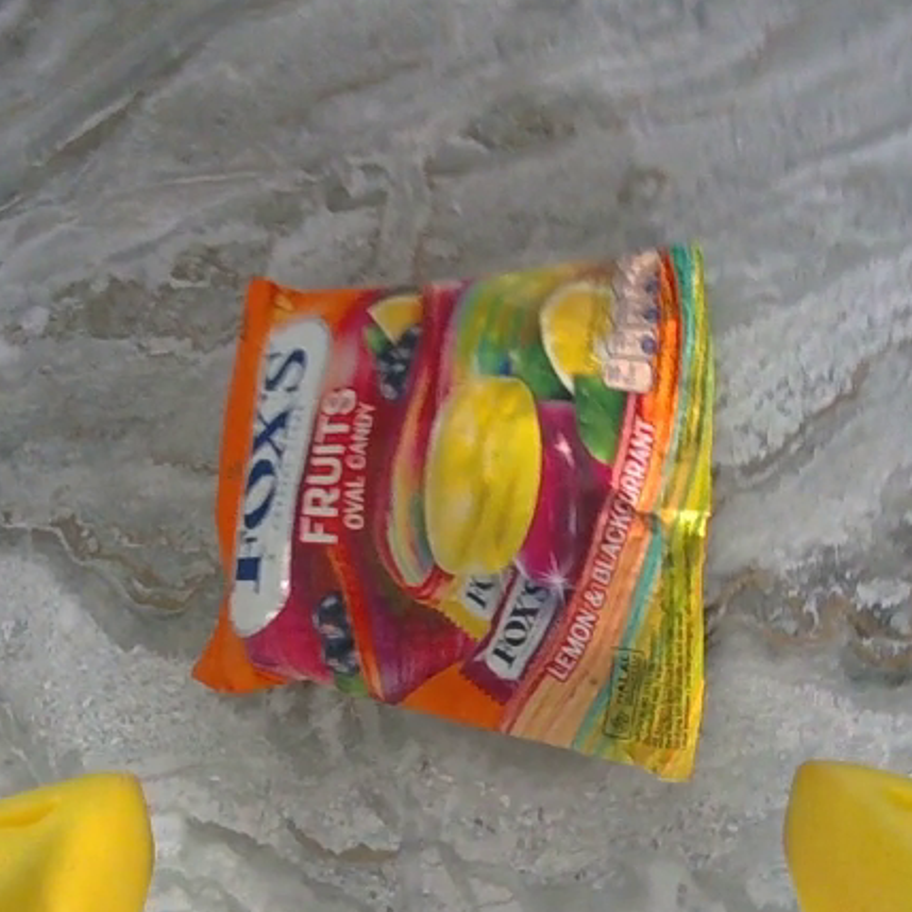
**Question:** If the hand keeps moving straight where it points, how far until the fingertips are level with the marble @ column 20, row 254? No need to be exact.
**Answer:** The marble @ column 20, row 254 is 32 cm ahead.

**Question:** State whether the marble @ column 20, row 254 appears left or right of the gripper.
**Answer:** I'd say left.

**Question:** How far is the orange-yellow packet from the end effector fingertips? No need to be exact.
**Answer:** Something like 13 cm.

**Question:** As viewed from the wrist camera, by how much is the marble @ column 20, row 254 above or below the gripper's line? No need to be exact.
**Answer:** 1 cm up in the wrist view.

